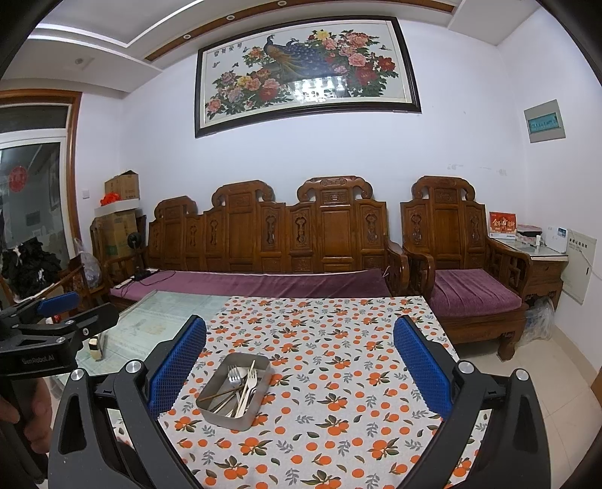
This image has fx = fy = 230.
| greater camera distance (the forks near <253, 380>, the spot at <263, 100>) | The spot at <263, 100> |
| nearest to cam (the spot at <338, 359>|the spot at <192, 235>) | The spot at <338, 359> |
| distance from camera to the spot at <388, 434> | 0.33m |
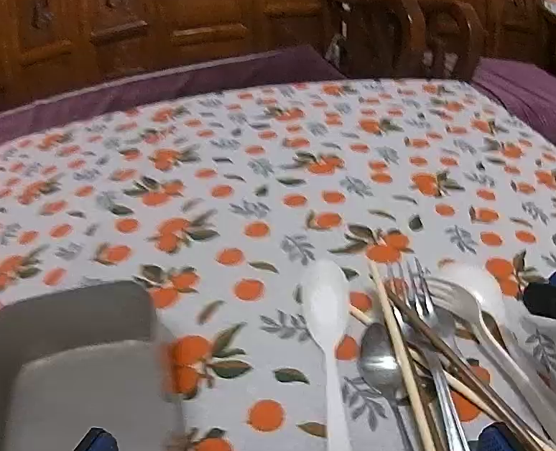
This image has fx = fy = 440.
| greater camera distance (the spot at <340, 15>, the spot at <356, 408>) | The spot at <340, 15> |
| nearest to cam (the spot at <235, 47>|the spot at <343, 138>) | The spot at <343, 138> |
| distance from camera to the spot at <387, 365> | 0.25m |
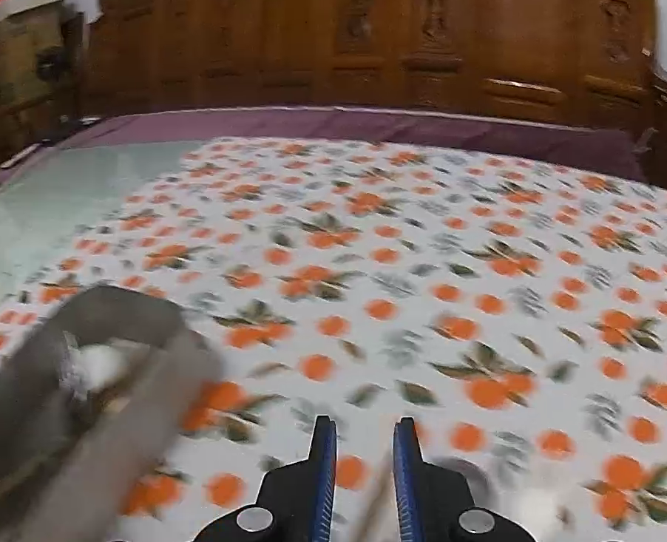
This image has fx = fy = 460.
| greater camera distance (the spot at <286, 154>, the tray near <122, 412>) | The spot at <286, 154> |
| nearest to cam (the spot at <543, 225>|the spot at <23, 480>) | The spot at <23, 480> |
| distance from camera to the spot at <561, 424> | 0.23m |
